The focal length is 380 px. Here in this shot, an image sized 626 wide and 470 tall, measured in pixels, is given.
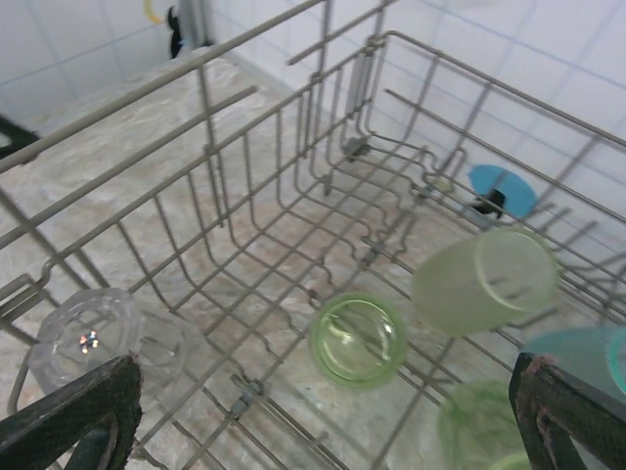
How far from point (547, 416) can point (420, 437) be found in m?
0.291

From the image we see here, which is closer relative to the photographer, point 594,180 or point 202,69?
point 202,69

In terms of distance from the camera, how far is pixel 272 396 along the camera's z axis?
13.42 inches

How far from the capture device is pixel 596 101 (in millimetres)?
358

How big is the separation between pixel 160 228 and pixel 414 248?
29.1cm

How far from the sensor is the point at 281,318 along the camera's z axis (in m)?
0.382

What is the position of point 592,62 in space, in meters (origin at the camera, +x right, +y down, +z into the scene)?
(0.250, -0.157, 0.343)

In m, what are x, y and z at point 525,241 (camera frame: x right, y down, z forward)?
(0.144, 0.004, 0.262)

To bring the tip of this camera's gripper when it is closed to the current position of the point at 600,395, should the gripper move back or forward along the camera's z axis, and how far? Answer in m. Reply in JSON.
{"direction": "back", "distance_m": 0.026}

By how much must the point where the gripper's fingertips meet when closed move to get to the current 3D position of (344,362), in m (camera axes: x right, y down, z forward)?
(0.016, 0.049, 0.156)

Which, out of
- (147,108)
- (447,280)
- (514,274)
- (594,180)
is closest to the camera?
(514,274)

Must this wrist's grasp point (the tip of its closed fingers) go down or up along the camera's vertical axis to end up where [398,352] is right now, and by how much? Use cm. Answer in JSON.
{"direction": "down", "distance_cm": 4.3}

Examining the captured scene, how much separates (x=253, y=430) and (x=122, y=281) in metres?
0.198

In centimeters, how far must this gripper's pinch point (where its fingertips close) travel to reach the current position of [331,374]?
16.3

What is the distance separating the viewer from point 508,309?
25.4cm

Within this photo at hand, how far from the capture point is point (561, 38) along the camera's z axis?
1.140ft

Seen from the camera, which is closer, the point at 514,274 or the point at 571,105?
the point at 514,274

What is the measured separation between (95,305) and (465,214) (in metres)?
0.421

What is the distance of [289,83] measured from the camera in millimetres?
618

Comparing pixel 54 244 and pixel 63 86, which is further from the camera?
pixel 63 86

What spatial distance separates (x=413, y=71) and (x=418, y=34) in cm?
4.3

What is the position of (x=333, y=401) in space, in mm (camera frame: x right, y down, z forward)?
(15, 149, 342)

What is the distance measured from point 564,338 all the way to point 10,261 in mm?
517

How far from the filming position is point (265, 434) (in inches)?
12.66

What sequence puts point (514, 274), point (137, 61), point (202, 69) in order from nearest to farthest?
point (202, 69) < point (514, 274) < point (137, 61)

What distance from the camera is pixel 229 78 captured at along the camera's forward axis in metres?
0.604

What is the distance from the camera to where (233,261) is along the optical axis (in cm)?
41.6
